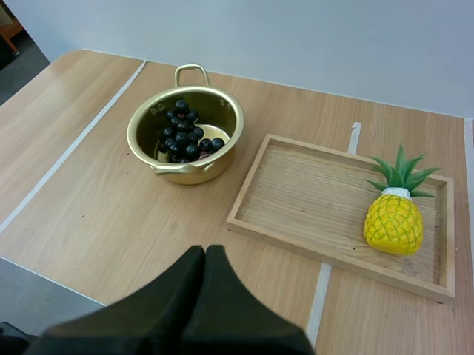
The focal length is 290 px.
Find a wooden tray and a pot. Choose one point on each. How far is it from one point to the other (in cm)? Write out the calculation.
Wooden tray: pixel (305, 197), depth ≈ 39.0 cm
Pot: pixel (221, 112), depth ≈ 45.1 cm
Difference in the image plane ≈ 17.6 cm
Depth difference = 45.1 - 39.0 = 6.1 cm
Distance = √(difference in the image plane² + depth difference²) = √(17.6² + 6.1²) = 18.6 cm
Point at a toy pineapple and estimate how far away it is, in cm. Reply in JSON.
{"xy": [394, 223], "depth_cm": 30.2}
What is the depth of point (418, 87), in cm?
44.6
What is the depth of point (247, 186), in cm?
38.9
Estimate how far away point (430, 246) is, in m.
0.340
